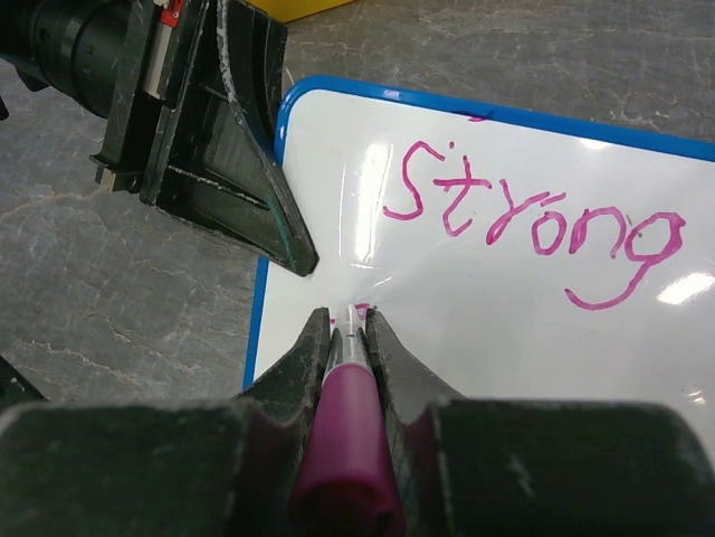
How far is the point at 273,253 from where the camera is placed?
21.0 cm

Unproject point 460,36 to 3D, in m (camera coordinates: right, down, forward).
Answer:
(0.093, -0.205, 0.382)

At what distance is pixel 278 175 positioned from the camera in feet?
0.661

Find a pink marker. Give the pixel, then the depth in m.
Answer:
(349,448), 0.070 m

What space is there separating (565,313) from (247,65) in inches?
6.73

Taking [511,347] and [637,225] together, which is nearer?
[637,225]

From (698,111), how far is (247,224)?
0.337 metres

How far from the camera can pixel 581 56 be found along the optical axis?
1.159ft

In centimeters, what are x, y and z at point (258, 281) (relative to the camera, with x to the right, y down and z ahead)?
(-5.0, 0.6, 22.6)

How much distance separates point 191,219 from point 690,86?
371 mm

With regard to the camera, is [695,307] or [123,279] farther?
[123,279]

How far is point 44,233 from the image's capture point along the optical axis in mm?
373

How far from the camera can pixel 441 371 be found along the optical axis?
200mm

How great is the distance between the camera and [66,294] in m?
0.346

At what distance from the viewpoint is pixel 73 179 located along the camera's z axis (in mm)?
392

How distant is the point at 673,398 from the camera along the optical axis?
6.55 inches

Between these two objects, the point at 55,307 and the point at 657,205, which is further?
the point at 55,307

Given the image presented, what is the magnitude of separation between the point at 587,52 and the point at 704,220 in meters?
0.268
